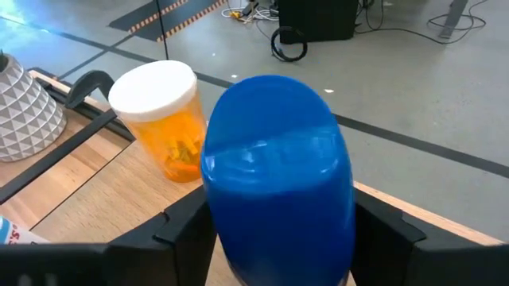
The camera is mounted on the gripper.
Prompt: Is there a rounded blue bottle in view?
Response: Yes.

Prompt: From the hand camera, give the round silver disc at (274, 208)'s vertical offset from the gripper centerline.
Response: Not in view.

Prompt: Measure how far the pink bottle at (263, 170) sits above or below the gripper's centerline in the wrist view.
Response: Not in this picture.

